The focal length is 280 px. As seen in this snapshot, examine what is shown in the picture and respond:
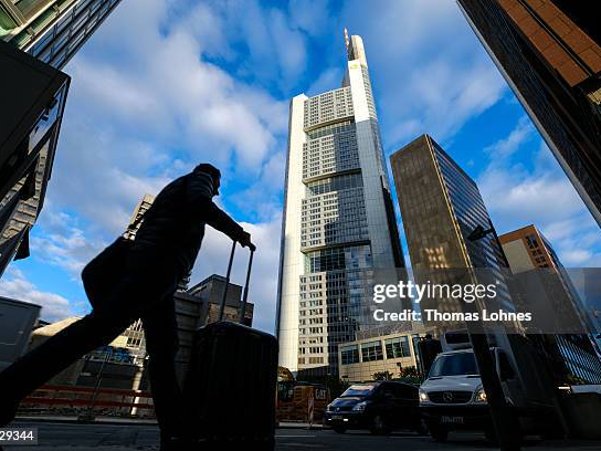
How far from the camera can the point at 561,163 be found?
1849 centimetres

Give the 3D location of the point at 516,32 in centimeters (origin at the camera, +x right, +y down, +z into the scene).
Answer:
(950, -848, 1255)

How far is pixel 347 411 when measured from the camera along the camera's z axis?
30.3 feet

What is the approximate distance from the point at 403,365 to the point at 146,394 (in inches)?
2580

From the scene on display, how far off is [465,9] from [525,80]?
12.3m

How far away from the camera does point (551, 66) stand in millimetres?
9600

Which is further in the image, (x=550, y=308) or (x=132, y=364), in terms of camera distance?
(x=550, y=308)

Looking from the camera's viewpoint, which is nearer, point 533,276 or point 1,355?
point 1,355

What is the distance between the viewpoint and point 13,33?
6.09m

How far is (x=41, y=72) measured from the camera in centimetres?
225

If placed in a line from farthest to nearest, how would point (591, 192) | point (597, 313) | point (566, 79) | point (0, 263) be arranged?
point (597, 313), point (591, 192), point (566, 79), point (0, 263)

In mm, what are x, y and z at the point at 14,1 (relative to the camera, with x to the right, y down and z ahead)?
(-5942, -4646, 5871)

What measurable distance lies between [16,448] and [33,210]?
14.6 ft

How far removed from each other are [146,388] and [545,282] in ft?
270

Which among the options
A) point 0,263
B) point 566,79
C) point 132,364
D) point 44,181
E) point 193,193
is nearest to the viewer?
point 193,193

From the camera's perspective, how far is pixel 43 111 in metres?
2.27

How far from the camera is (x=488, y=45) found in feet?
69.5

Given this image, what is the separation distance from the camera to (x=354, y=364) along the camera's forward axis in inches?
2913

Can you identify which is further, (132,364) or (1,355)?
(132,364)

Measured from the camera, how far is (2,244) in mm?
4134

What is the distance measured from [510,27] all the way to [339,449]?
58.9 ft

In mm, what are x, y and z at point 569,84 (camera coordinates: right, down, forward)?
(8195, -4292, 8699)

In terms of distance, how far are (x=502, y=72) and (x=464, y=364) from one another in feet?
73.8
